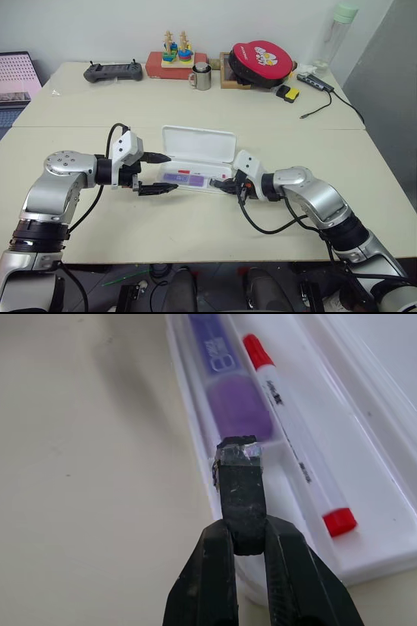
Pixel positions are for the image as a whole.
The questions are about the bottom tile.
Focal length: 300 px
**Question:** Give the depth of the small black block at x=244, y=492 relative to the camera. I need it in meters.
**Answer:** 0.098 m

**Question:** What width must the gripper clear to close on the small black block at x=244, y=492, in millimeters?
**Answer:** 14 mm

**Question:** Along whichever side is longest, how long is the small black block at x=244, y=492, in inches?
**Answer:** 1.7 in

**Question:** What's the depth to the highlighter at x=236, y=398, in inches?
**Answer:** 6.1 in

